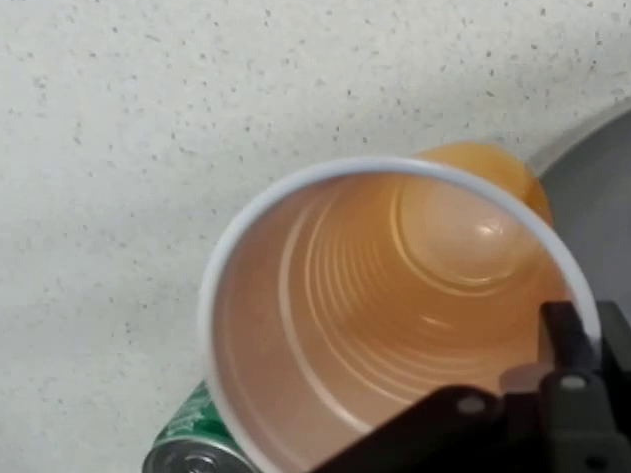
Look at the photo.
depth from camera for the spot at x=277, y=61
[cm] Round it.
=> Looks like 32 cm.
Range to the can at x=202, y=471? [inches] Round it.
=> I'd estimate 11 in.
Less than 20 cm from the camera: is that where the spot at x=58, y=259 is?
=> No.
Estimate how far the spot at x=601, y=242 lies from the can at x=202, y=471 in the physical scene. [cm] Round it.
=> Looks like 19 cm.
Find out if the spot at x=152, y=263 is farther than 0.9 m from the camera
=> No.
